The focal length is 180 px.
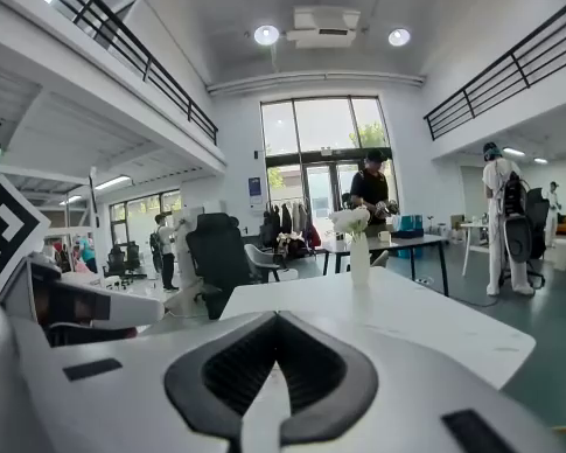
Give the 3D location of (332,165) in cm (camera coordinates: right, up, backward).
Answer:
(126.3, 157.4, -434.2)

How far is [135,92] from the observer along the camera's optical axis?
132.9cm

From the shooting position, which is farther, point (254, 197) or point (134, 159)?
point (254, 197)

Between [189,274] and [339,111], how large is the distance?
18.989 feet

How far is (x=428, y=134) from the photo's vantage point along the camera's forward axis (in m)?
3.84

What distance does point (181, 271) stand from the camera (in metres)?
3.86

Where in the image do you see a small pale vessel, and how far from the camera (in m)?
(356,251), 0.619 m

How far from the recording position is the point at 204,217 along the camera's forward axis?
1.39 m

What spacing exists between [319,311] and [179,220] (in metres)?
4.36

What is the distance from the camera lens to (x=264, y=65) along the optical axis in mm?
3869

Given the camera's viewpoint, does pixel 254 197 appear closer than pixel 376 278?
No

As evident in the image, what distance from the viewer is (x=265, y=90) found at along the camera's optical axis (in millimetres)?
4201

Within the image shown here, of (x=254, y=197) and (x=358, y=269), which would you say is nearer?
(x=358, y=269)

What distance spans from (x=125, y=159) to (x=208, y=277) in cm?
297.4

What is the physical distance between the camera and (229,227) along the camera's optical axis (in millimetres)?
1541

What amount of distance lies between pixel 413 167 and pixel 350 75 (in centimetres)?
292.7

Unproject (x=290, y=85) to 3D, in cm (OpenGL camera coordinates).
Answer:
(21.7, 384.6, -410.0)

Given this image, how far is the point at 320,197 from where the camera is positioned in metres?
4.39
